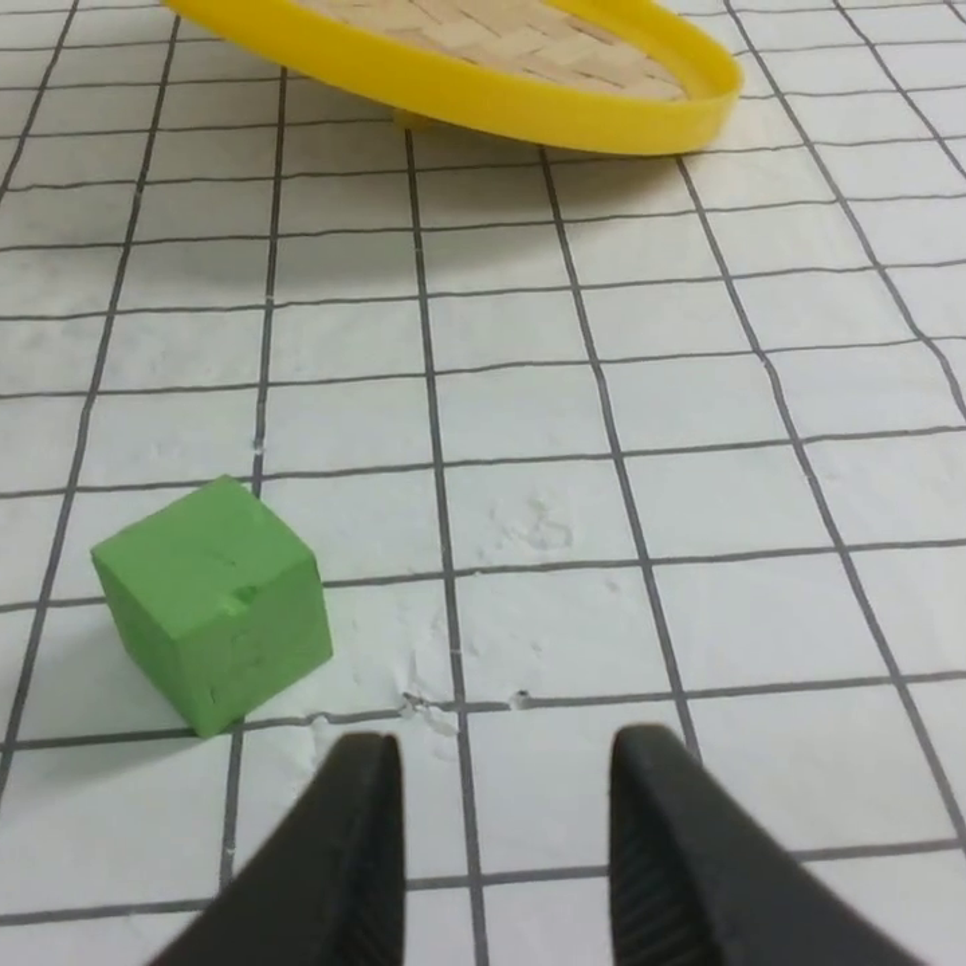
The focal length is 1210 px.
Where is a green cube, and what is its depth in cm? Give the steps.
Pixel: (209, 574)
Edges: (160, 512), (279, 691)
Apparent size = √((279 - 160)² + (691 - 512)²) = 215 px
Real size ≈ 4.6 cm
Depth = focal length · real size / apparent size = 1210 · 4.6 / 215 = 25.9 cm
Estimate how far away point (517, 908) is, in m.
0.227
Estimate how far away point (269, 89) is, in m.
0.482
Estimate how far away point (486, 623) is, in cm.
27.8
